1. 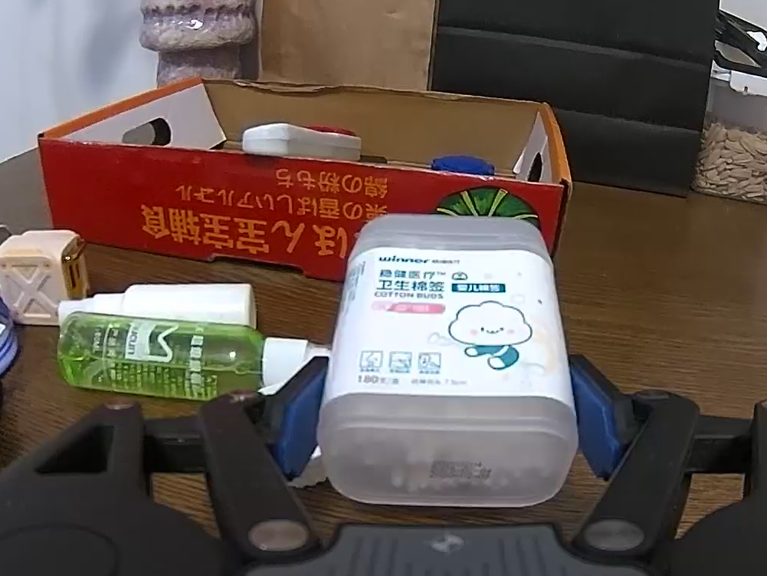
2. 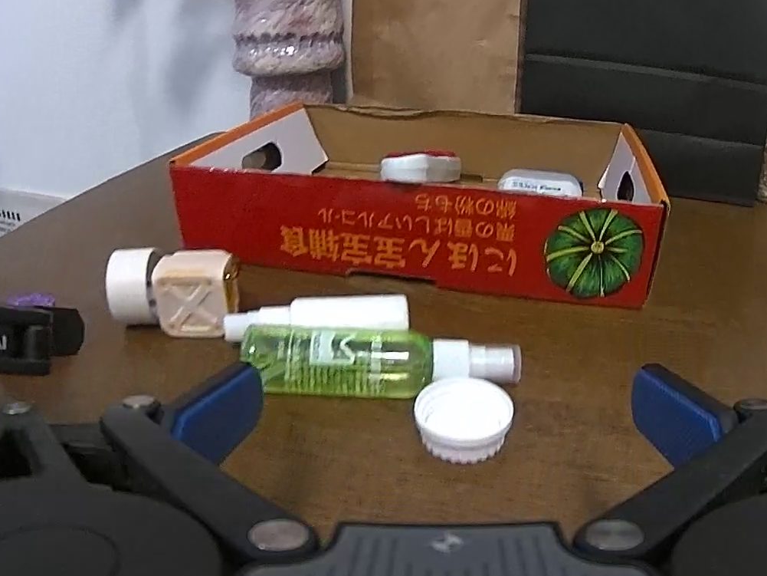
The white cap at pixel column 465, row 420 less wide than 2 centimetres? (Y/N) N.
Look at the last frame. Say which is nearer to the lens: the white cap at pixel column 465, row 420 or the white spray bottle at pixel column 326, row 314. The white cap.
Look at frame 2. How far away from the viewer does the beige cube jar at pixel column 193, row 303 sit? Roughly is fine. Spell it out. Twenty-nine centimetres.
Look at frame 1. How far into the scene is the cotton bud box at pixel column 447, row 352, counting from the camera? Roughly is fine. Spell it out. Thirteen centimetres.
